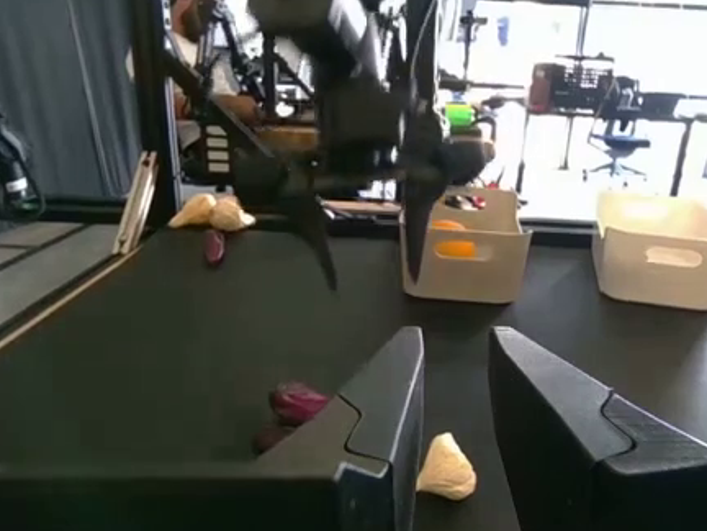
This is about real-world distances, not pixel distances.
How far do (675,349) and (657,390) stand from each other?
0.08m

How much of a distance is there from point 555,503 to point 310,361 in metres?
0.39

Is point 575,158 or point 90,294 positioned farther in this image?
point 575,158

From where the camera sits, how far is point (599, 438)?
60 mm

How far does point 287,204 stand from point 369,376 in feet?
1.03

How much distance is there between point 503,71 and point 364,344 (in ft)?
10.42

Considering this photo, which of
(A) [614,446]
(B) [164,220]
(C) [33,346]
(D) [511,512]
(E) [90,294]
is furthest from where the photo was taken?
(B) [164,220]

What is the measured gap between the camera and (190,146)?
2.748 feet

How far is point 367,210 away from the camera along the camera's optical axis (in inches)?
32.32

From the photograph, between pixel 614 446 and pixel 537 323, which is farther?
pixel 537 323

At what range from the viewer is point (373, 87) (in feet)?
1.11

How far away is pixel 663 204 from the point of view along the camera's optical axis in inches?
25.62

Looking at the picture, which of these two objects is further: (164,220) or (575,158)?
(575,158)

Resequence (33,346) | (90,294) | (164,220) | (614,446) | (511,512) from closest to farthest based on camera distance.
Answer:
(614,446) → (511,512) → (33,346) → (90,294) → (164,220)

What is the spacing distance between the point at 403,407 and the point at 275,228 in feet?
2.44

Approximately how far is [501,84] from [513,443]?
349.6 centimetres

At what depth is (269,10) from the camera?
0.29 m

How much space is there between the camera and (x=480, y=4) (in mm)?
3158

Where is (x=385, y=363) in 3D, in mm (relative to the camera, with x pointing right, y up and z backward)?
(5, -16, -87)

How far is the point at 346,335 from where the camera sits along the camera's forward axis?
1.607 ft

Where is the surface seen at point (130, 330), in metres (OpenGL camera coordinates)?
(-0.201, -0.059, -0.509)

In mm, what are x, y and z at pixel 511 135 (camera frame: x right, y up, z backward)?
(979, 805, -3202)

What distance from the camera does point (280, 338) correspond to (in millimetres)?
489
